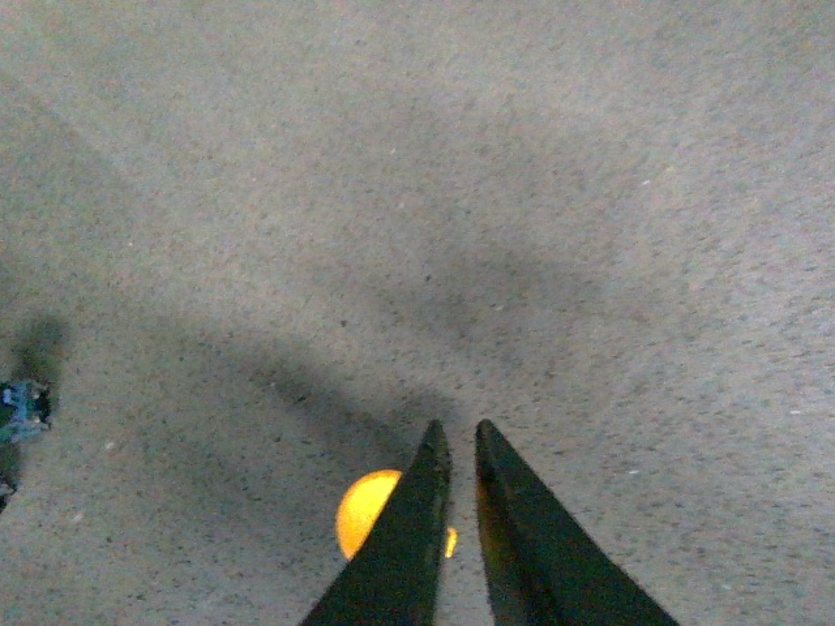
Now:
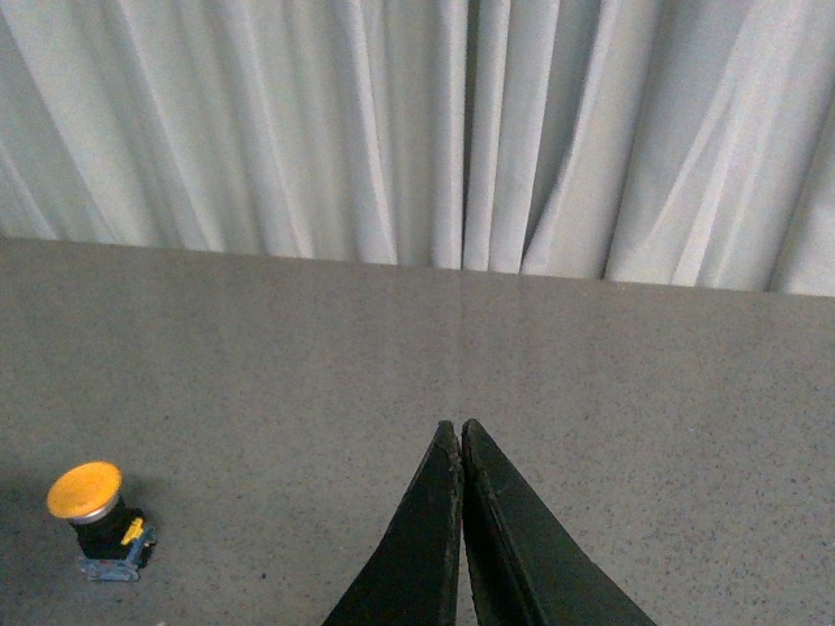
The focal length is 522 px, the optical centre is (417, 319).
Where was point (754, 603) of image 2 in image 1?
out of view
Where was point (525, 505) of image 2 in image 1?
on the gripper
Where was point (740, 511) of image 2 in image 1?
out of view
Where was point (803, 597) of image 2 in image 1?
out of view
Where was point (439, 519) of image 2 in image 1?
on the gripper
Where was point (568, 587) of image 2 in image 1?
on the gripper
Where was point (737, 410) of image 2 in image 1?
out of view
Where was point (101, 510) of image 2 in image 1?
out of view
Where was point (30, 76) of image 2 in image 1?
out of view
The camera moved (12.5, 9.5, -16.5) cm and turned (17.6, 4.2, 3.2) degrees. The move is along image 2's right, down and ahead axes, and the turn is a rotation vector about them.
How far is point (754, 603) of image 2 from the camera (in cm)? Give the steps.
Same point in image 1: out of view, so can't triangulate
Depth ≈ 30.3 cm
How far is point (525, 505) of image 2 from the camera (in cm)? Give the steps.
Same point in image 1: it moves with the camera, so can't triangulate
Depth ≈ 7.4 cm
